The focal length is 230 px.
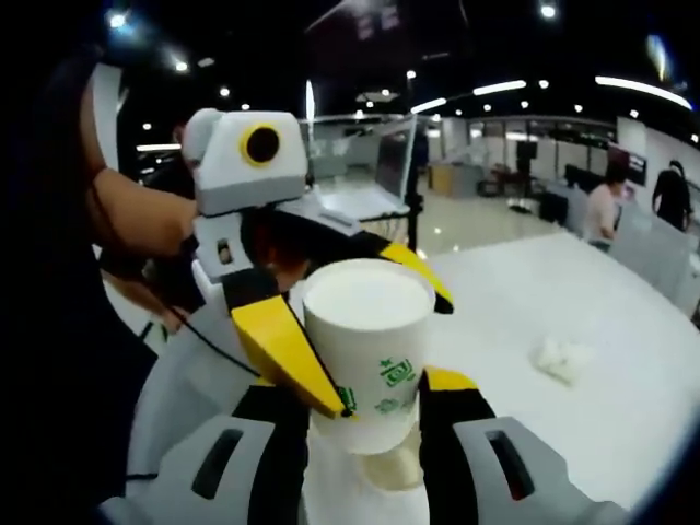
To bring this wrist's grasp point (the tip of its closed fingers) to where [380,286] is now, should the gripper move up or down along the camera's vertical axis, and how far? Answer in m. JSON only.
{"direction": "up", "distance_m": 0.048}

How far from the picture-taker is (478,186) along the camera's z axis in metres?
4.841

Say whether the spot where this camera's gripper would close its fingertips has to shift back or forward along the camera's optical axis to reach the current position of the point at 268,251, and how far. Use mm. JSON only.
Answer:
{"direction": "forward", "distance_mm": 40}

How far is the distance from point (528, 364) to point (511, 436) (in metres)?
0.346

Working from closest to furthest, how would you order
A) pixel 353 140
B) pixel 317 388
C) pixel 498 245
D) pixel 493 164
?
1. pixel 317 388
2. pixel 498 245
3. pixel 493 164
4. pixel 353 140

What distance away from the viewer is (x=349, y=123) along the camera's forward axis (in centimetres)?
545.0

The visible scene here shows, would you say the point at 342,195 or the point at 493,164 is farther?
the point at 493,164

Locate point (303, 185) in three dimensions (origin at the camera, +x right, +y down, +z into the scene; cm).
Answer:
(-4.1, -5.7, 15.4)

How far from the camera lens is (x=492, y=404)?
9.61 inches

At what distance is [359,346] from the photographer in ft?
0.237

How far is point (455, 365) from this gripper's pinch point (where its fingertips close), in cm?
25.5

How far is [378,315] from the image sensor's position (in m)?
0.075

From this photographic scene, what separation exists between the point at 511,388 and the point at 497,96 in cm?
627.0

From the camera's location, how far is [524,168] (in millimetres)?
3553

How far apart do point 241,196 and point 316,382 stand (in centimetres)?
11.2

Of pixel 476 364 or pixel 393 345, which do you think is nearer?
pixel 393 345

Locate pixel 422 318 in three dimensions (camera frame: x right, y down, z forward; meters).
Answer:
(0.020, 0.018, 0.075)

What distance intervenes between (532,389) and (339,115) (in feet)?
21.435

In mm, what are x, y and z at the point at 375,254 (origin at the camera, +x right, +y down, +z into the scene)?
(9, -8, 153)

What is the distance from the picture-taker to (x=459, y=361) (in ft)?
1.064

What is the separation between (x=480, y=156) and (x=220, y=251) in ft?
20.379

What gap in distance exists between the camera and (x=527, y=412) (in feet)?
0.695

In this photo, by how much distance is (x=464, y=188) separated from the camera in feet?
15.798

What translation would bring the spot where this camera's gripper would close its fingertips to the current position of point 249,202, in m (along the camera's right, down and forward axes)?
(-0.081, -0.095, 0.002)

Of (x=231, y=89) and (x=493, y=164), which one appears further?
(x=493, y=164)

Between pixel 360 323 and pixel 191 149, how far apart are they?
0.145 m

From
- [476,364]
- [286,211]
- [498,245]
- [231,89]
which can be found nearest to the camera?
[286,211]
